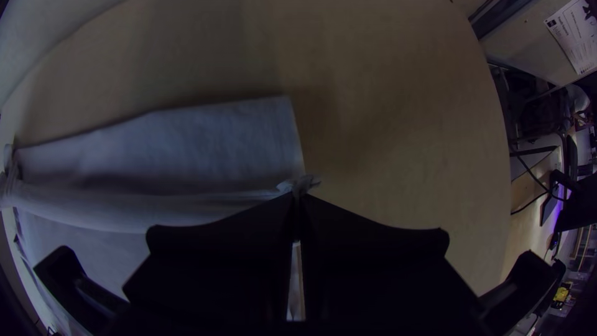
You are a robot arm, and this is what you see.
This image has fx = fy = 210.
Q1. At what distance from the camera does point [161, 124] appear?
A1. 12.6cm

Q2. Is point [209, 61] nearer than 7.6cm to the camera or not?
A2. no

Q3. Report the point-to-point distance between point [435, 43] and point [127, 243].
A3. 36.6cm

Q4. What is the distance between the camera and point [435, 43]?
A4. 18.3cm

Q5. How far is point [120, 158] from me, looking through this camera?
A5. 12.1cm

